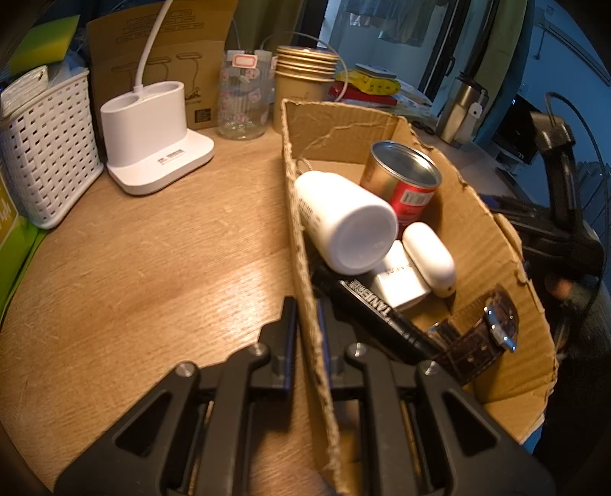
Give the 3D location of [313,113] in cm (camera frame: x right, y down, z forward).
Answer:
(0.9, -12.3, 19.2)

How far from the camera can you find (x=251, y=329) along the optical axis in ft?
0.391

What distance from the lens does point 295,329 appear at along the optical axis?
97mm

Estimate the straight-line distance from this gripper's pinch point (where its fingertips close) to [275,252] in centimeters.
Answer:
4.3

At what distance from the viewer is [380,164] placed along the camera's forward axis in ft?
0.436

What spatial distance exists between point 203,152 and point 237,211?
8.1cm

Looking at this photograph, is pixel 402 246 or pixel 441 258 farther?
pixel 402 246

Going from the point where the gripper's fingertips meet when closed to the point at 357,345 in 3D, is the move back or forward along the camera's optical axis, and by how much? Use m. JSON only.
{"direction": "back", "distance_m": 0.052}

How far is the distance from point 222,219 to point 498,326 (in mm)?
177

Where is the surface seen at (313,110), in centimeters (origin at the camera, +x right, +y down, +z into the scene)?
(0.9, -12.5, 18.9)

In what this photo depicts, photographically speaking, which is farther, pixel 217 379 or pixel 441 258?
pixel 441 258

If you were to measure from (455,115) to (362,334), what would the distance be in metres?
0.487

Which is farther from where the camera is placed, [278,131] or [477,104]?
[477,104]

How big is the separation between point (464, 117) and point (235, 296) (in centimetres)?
51.3

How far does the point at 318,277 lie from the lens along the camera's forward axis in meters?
0.125

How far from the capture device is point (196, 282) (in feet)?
0.424

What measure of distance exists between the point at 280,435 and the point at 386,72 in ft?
1.888

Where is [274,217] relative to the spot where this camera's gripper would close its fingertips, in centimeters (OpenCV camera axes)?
(-2.2, -5.7, 4.3)

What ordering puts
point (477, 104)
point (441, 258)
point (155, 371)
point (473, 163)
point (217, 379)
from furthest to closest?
point (473, 163), point (477, 104), point (441, 258), point (155, 371), point (217, 379)

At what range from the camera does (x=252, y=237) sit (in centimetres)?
15.8

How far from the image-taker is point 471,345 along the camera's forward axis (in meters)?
0.074

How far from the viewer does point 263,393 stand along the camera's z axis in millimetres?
66

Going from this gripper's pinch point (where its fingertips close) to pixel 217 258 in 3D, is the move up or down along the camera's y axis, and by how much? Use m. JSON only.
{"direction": "up", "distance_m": 0.027}

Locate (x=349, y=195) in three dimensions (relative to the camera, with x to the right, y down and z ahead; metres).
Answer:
(0.022, -0.024, 0.107)

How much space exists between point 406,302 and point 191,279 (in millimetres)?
127

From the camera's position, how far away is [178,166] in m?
0.176

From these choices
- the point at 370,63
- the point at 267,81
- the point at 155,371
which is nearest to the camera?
the point at 155,371
